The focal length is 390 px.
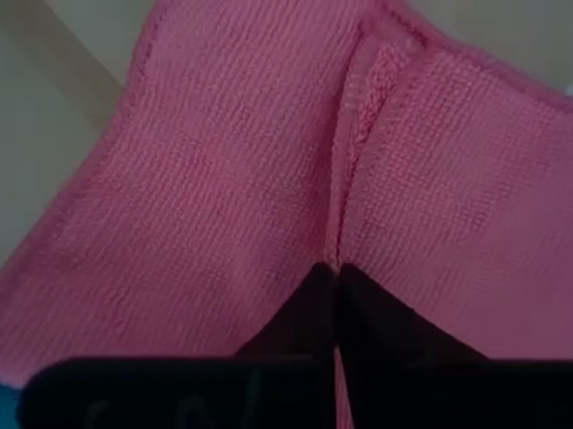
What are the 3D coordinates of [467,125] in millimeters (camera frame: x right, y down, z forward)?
(54, -26, 112)

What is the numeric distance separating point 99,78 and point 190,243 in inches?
2.22

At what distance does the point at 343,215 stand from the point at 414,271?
0.091ft

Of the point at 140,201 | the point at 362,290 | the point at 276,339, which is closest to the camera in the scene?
the point at 276,339

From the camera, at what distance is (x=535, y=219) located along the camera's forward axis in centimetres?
11.6

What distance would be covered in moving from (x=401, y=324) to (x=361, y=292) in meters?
0.016

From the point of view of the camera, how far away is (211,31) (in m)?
0.109

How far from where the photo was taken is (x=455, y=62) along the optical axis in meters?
0.110

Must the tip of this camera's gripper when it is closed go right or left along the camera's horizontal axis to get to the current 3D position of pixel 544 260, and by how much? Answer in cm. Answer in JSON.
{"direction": "right", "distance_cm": 6.6}

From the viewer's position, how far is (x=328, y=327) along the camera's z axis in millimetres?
69

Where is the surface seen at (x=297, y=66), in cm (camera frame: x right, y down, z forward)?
(0.3, -4.3, 11.1)

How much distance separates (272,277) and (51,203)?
6.5cm

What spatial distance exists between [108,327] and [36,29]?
8.9 centimetres

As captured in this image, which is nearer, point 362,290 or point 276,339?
point 276,339

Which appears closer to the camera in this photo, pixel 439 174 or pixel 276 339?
pixel 276 339

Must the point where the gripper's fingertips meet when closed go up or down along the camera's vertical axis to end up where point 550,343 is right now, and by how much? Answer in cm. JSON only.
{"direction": "down", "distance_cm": 2.2}

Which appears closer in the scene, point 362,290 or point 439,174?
point 362,290

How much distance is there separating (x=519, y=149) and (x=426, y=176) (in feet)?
0.100

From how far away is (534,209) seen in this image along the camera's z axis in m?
0.116

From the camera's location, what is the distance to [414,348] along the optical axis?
60 mm

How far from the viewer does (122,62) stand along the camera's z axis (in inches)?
4.60

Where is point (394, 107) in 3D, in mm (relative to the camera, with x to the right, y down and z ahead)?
(31, -31, 111)

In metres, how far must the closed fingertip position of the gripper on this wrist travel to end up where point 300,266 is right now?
0.015

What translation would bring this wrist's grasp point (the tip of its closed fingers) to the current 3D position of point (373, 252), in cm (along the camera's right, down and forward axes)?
(1.0, -0.9, 0.6)

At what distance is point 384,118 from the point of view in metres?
0.111

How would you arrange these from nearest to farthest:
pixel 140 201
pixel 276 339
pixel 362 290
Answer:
pixel 276 339 → pixel 362 290 → pixel 140 201

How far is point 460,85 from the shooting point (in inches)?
4.36
